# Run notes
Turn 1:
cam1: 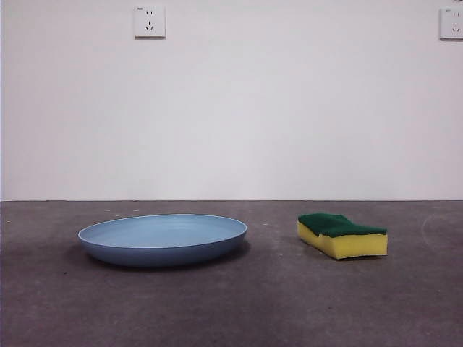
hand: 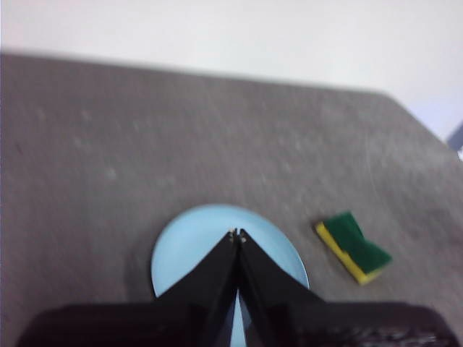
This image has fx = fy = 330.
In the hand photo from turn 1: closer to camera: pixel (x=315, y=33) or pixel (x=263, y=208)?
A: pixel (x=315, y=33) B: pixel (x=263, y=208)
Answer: B
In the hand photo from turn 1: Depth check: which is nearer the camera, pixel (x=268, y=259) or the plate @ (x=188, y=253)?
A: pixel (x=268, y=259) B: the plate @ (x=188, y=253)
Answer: A
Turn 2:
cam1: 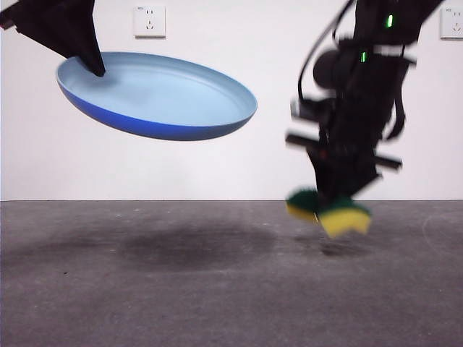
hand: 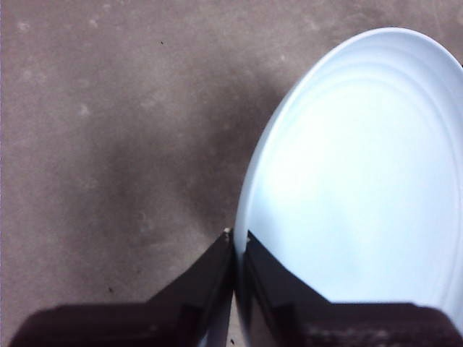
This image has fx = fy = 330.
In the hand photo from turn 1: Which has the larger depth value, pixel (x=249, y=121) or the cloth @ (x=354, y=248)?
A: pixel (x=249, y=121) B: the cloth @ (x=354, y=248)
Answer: A
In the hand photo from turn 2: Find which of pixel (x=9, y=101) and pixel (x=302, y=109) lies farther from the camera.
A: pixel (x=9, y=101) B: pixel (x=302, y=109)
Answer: A
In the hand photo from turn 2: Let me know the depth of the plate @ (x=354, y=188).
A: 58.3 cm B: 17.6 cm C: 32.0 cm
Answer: B
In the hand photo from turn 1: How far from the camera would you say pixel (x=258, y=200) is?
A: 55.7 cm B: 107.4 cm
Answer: A
